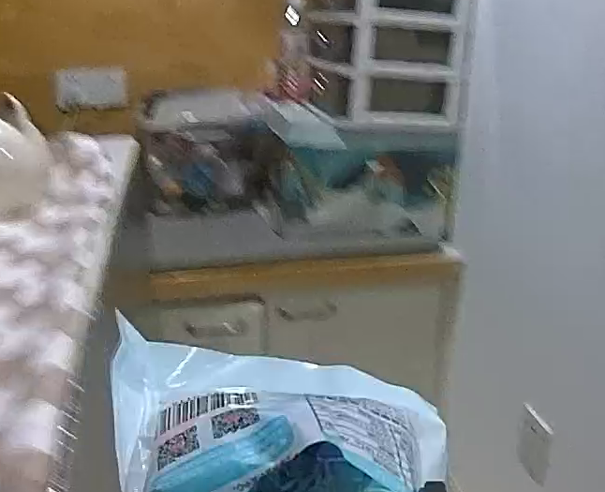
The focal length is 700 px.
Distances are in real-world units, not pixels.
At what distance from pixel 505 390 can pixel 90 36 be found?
1.229m

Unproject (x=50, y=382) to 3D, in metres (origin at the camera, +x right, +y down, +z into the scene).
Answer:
(-0.135, 0.068, 0.347)

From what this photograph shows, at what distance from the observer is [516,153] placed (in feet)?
3.436

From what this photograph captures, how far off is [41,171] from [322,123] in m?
0.611

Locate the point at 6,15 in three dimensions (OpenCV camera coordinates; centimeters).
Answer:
(-72.8, -56.5, 152.5)

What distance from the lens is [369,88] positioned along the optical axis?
1189mm

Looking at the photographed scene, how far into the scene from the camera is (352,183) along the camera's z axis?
1.239 metres

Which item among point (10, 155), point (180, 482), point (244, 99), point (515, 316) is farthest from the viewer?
point (244, 99)

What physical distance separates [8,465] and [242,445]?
0.195 metres

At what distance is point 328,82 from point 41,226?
2.460 feet

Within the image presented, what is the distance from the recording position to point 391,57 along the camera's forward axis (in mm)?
1179

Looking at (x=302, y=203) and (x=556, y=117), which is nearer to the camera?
(x=556, y=117)

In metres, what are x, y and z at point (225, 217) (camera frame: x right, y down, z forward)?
(-0.152, -0.056, 1.368)

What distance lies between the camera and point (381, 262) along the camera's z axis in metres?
1.245

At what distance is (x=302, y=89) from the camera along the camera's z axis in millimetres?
1391

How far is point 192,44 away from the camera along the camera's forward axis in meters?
1.635

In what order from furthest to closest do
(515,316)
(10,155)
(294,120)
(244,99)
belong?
1. (244,99)
2. (294,120)
3. (515,316)
4. (10,155)

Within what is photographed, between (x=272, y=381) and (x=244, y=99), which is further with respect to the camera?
(x=244, y=99)

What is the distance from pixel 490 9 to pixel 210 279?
659 millimetres

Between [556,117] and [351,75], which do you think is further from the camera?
[351,75]

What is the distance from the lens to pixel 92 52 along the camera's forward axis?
159.5 cm

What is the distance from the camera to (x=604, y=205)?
0.816 metres

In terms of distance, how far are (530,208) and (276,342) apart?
51.4cm
